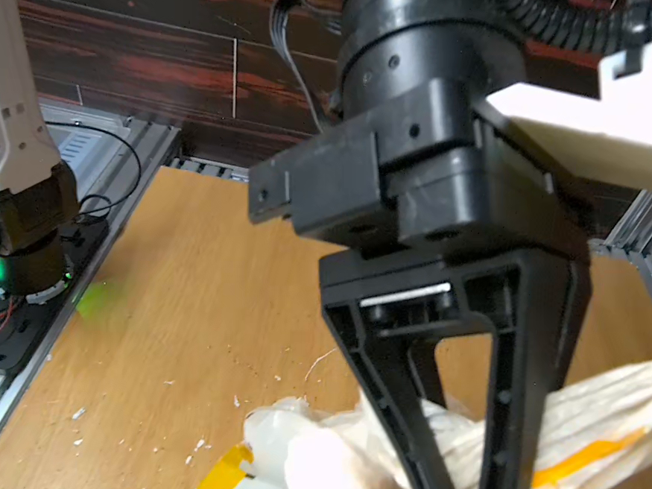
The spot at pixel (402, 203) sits 11 centimetres from the camera.
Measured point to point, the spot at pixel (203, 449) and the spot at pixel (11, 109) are 30 centimetres apart.
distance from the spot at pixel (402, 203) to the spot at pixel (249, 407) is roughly 42 centimetres
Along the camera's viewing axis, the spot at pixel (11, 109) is 38 centimetres out.
